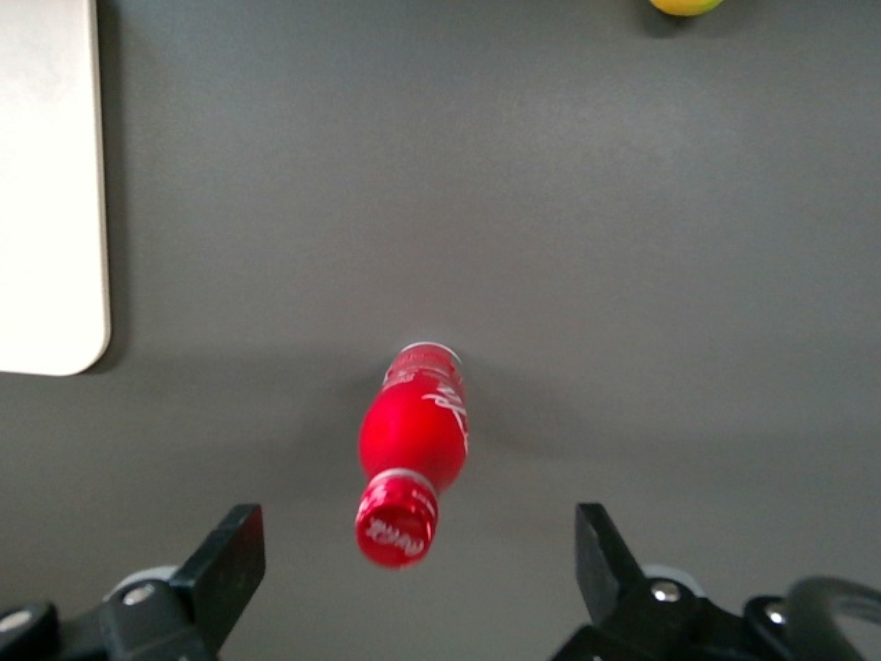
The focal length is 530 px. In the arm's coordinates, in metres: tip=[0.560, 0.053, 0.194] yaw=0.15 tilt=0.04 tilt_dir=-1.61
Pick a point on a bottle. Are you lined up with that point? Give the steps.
Bottle: at (415, 430)
Where the gripper would land: (418, 477)
Gap right in the image: about -0.003 m
Gap up in the image: about 0.005 m
Image right, in the arm's axes = (cos(yaw), sin(yaw)) = (cos(0.15), sin(0.15)) = (0.989, 0.149)
Image up, in the arm's axes = (-sin(yaw), cos(yaw)) = (-0.149, 0.989)
Move = gap right * image right + gap up * image up = -0.003 * (0.989, 0.149) + 0.005 * (-0.149, 0.989) = (-0.004, 0.004) m
Goal = tip + move = (0.560, 0.053) + (-0.004, 0.004) = (0.556, 0.057) m
Length of the move = sqrt((-0.004)^2 + 0.004^2) = 0.006 m
Lined up (within 0.02 m)? 0.006 < 0.02, so yes
